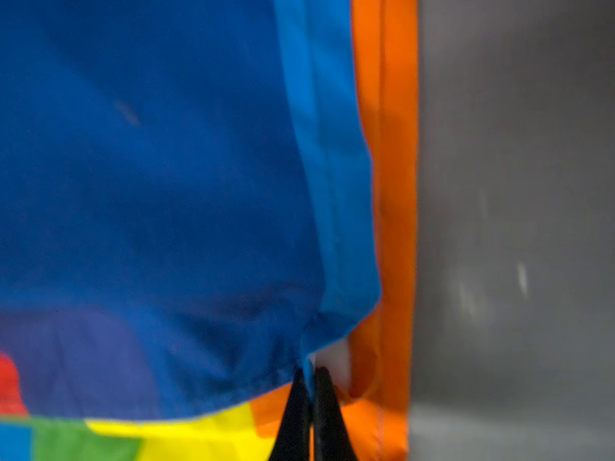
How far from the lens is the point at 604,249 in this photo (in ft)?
0.207

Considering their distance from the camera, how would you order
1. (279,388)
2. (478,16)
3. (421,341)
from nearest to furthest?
(478,16) < (421,341) < (279,388)

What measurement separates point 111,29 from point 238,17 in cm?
3.5

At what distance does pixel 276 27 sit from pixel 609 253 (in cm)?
10.0

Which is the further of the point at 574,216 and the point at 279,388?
the point at 279,388

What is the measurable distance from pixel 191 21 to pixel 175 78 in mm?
14

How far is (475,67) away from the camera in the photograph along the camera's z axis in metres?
0.062

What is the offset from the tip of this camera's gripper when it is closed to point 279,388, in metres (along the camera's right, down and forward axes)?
(-0.013, 0.009, 0.011)

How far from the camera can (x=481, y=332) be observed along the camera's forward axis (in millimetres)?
77

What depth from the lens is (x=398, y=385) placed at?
0.089 meters

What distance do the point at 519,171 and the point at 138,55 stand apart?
104mm

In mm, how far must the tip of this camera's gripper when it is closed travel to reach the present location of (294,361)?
10

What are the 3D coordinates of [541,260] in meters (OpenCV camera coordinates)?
(0.063, 0.008, 0.068)

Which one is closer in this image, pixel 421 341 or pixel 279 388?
pixel 421 341

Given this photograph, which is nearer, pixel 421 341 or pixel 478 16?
pixel 478 16

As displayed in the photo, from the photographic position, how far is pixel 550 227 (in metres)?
0.065

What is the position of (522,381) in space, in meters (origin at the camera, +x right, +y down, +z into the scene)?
(0.066, 0.043, 0.076)

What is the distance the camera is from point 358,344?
0.297ft

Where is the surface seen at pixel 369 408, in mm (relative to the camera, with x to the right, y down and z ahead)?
(23, 62, 94)

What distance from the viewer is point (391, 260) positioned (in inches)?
3.18

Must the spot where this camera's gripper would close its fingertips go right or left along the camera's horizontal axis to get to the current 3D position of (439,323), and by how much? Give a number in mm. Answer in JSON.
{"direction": "right", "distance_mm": 40}

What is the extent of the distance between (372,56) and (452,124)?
0.088ft

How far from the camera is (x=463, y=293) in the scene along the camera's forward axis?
2.97 inches

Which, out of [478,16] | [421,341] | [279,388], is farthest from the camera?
[279,388]

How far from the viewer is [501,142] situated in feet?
0.211

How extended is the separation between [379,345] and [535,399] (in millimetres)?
48
